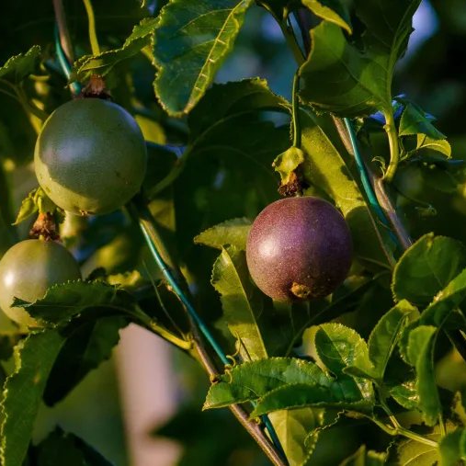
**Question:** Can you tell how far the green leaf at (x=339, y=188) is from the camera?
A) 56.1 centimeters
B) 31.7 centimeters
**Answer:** A) 56.1 centimeters

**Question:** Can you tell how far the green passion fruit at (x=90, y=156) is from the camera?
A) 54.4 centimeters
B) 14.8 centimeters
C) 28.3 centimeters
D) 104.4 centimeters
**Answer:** A) 54.4 centimeters

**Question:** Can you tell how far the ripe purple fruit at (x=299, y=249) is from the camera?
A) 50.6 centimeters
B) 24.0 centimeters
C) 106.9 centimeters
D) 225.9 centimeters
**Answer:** A) 50.6 centimeters

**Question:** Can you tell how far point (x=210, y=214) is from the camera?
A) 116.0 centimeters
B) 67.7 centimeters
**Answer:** B) 67.7 centimeters

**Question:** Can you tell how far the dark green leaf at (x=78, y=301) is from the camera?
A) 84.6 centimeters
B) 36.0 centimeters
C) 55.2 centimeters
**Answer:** C) 55.2 centimeters

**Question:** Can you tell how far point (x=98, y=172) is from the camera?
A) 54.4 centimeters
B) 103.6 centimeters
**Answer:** A) 54.4 centimeters

